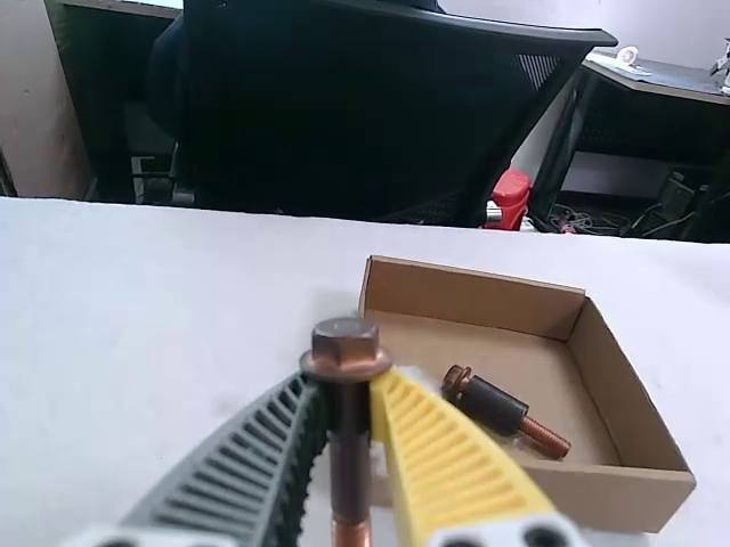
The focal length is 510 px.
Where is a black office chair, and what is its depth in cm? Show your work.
Pixel: (378, 103)
Opposite edges: (146, 94), (538, 119)
Apparent size = √((538 - 146)² + (119 - 94)²) = 393 px
True size ≈ 48.1 cm
Depth = focal length · true size / apparent size = 510 · 48.1 / 393 = 62.4 cm
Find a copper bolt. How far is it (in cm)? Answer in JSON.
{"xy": [347, 423], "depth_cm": 11.8}
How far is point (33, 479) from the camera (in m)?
0.222
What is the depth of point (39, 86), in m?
0.950
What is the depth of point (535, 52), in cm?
57.0
